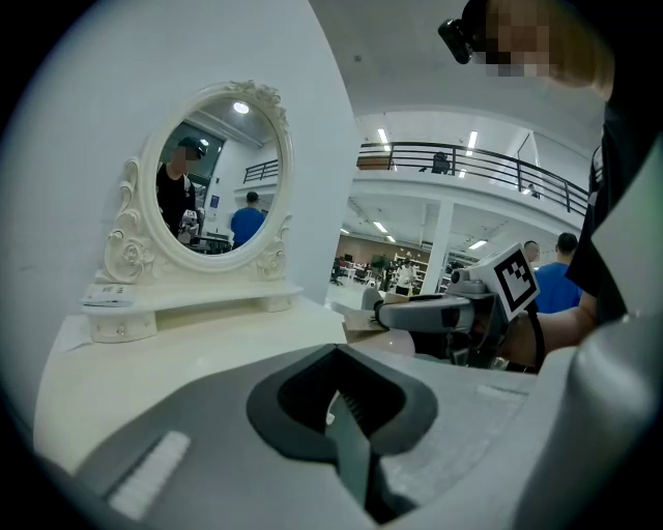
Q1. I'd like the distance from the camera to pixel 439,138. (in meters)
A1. 2.86m

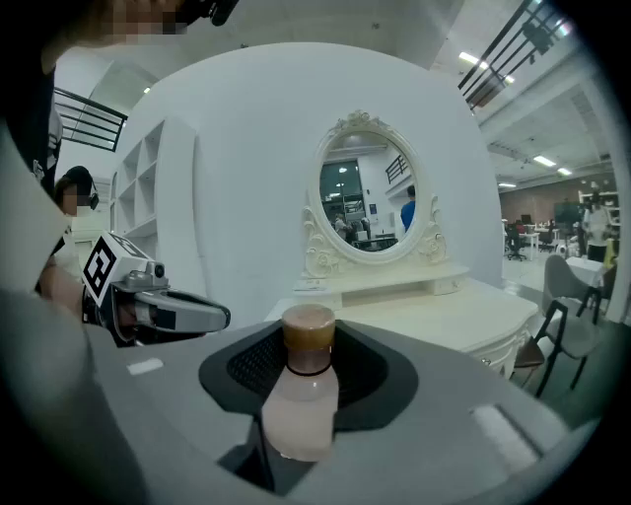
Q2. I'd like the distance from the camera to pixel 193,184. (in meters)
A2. 0.74m

